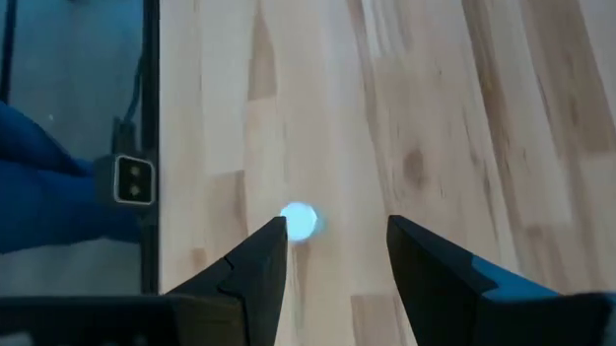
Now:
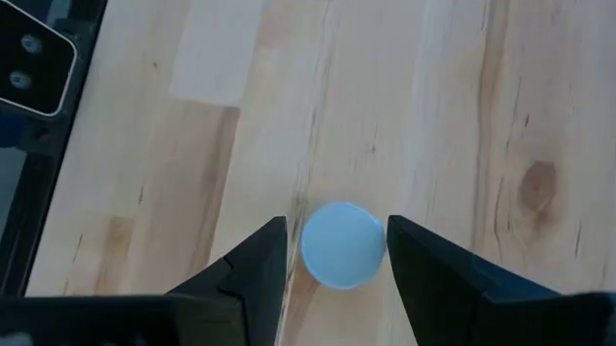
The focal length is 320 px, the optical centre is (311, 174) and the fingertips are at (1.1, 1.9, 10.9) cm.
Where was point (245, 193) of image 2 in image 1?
[258, 215]
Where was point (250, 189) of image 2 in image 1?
[260, 213]
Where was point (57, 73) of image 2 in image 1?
[147, 180]
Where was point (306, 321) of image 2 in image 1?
[308, 276]
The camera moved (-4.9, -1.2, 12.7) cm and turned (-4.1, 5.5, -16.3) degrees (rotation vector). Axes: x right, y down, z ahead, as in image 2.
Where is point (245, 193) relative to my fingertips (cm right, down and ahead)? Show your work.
Match in image 1: (258, 215)
Lens distortion: small
With the camera's turn undone = (258, 215) rotated by (4.1, -5.5, 16.3) degrees = (220, 172)
Parallax in x = 220 - 245 = -25 px
Pixels from centre = 220 - 311 = -91 px
Depth = (focal length * move right - pixels from centre * move ahead) / parallax = (320 * (-4.9) - (-91) * 12.7) / (-25) = (-1568 - (-1155.7)) / (-25) = -412.3 / (-25) = 16.5 cm
Right of the camera = (x - centre x) * depth / focal length = (245 - 311) * 16.5 / 320 = -3.4 cm
Down from the camera = (y - centre y) * depth / focal length = (193 - 174) * 16.5 / 320 = 1.0 cm
From the fingertips = (right, down, depth) - fingertips = (-3.4, 1.0, 16.5) - (1.1, 1.9, 10.9) = (-4.5, -0.9, 5.6) cm
Between the fingers? no
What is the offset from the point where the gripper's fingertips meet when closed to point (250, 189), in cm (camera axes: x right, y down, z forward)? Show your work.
Match in image 1: (260, 213)
Lens distortion: small
With the camera's turn undone = (260, 213) rotated by (4.1, -5.5, 16.3) degrees = (223, 170)
Parallax in x = 223 - 250 = -27 px
Pixels from centre = 223 - 311 = -88 px
Depth = (focal length * move right - pixels from centre * move ahead) / parallax = (320 * (-4.9) - (-88) * 12.7) / (-27) = (-1568 - (-1117.6)) / (-27) = -450.4 / (-27) = 16.7 cm
Right of the camera = (x - centre x) * depth / focal length = (250 - 311) * 16.7 / 320 = -3.2 cm
Down from the camera = (y - centre y) * depth / focal length = (189 - 174) * 16.7 / 320 = 0.8 cm
From the fingertips = (right, down, depth) - fingertips = (-3.2, 0.8, 16.7) - (1.1, 1.9, 10.9) = (-4.3, -1.1, 5.8) cm
Between the fingers? no
